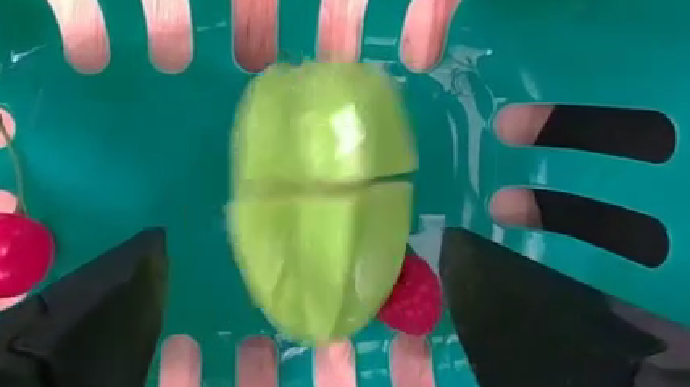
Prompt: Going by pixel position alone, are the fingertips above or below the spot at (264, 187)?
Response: The fingertips appear below the spot at (264, 187) in the photo.

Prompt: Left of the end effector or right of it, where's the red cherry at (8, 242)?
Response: The red cherry at (8, 242)? left.

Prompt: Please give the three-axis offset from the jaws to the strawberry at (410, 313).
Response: Looks like 3.4 cm to the right, 4.3 cm down and 3.9 cm forward.

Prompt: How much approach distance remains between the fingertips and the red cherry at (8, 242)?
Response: About 4.1 cm.

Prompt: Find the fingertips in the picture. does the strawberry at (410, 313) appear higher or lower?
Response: The strawberry at (410, 313) is lower in the picture.

